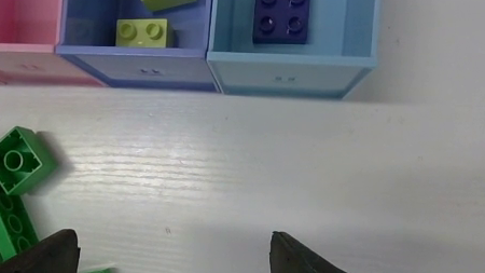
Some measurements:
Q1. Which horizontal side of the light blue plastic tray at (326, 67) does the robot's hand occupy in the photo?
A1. left

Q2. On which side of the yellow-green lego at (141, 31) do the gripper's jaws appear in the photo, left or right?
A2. right

